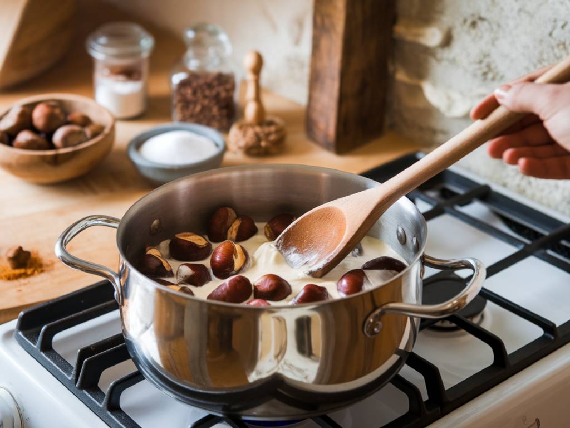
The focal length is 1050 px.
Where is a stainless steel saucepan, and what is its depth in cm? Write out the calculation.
Position in the image: (267, 336)
Opposite edges: (58, 257), (458, 309)
Size in pixels = √((458 - 58)² + (309 - 257)²) = 403 px
Actual size ≈ 29.8 cm
Depth = focal length × actual size / size in pixels = 1050 × 29.8 / 403 = 77.6 cm
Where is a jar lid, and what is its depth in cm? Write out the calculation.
Position in the image: (119, 41)
Opposite edges: (86, 43), (153, 39)
Size in pixels = √((153 - 86)² + (43 - 39)²) = 67 px
Actual size ≈ 8.1 cm
Depth = focal length × actual size / size in pixels = 1050 × 8.1 / 67 = 126.9 cm
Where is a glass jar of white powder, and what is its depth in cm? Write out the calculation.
Position in the image: (120, 67)
Opposite edges: (118, 22), (123, 118)
Size in pixels = √((123 - 118)² + (118 - 22)²) = 96 px
Actual size ≈ 11.2 cm
Depth = focal length × actual size / size in pixels = 1050 × 11.2 / 96 = 122.5 cm
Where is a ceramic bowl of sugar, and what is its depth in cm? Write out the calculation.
Position in the image: (176, 150)
Opposite edges: (129, 157), (225, 145)
Size in pixels = √((225 - 129)² + (157 - 145)²) = 97 px
Actual size ≈ 10.1 cm
Depth = focal length × actual size / size in pixels = 1050 × 10.1 / 97 = 109.3 cm
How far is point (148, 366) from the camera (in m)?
0.79
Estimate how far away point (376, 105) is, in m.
1.18
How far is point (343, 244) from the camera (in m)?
0.86
